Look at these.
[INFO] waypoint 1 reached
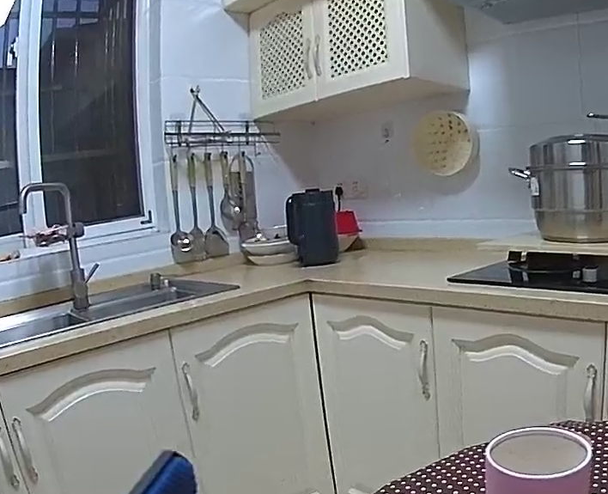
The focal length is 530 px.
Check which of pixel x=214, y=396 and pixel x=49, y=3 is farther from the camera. pixel x=49, y=3
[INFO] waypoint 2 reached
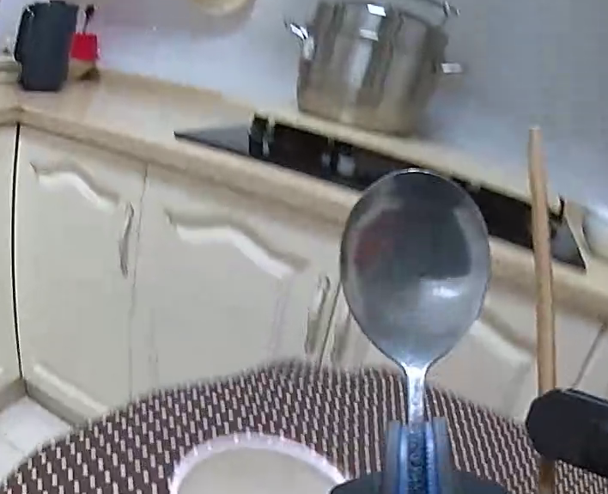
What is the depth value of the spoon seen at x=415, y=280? 0.13 m
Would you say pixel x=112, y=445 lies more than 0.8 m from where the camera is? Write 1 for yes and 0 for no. 0
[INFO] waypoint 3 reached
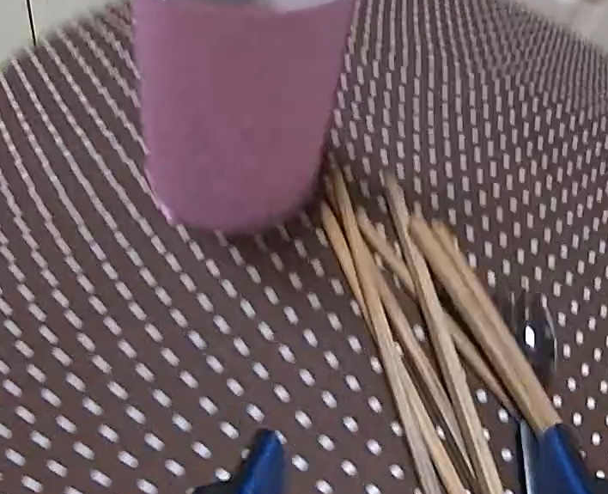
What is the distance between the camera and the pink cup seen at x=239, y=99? 0.17 m
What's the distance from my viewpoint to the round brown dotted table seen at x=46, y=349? 0.18 m
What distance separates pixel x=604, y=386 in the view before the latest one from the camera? 0.68 m
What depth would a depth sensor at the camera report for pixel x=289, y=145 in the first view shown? 2.07 m
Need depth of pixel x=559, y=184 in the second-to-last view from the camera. 1.15 m
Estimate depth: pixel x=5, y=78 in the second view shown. 1.24 m
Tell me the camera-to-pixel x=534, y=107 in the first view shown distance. 1.43 m
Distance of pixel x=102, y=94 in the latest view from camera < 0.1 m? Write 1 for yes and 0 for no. 0
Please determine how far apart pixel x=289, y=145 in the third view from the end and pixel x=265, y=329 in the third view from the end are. 0.96 m
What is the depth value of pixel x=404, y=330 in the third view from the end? 1.19 m
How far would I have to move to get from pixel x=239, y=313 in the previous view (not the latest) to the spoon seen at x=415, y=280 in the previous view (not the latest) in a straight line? 0.79 m
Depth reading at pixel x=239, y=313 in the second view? 0.90 m
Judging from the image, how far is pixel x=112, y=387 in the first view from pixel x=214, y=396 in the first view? 0.27 m
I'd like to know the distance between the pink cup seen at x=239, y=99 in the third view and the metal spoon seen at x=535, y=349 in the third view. 0.15 m
